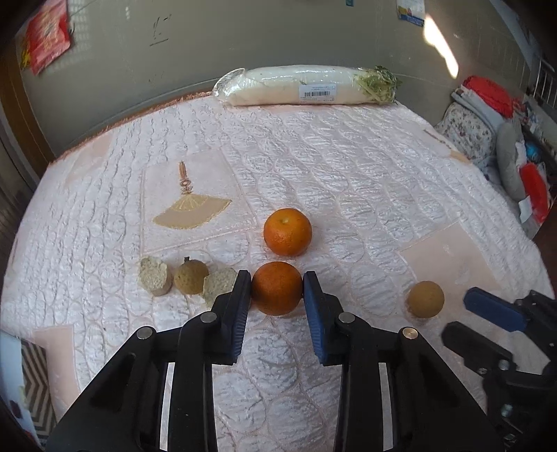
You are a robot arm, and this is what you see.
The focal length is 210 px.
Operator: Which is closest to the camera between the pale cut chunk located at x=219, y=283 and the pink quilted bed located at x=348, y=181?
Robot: The pale cut chunk is closer.
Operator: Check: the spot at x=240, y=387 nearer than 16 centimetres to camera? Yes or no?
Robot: yes
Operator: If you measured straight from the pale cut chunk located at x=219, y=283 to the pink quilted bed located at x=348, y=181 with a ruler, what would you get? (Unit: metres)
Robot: My estimate is 0.156 metres.
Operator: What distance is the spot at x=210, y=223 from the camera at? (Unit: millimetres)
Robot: It's roughly 177 millimetres from the lens.
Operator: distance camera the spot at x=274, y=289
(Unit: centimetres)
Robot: That's 11.2 centimetres.
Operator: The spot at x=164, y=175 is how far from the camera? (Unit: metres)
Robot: 0.219 metres from the camera.
